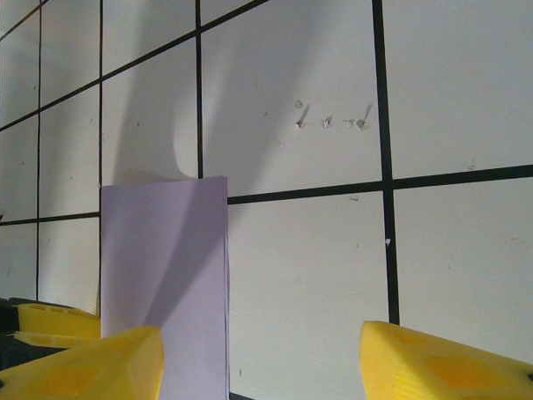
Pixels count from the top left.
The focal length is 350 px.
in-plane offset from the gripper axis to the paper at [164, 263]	left: 55 mm, then down: 48 mm
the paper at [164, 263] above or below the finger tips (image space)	above
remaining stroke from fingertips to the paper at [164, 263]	106 mm
